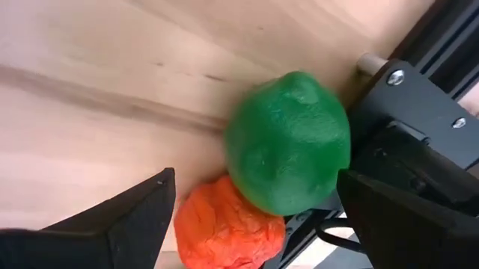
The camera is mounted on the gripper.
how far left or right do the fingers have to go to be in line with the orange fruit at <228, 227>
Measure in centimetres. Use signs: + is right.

-1.6

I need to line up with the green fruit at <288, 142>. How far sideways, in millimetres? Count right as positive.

+14

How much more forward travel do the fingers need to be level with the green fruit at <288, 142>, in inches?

0.4

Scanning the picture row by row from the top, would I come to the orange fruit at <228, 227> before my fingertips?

no

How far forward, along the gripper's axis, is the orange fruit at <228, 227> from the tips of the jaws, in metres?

0.026

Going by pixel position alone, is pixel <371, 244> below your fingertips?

yes

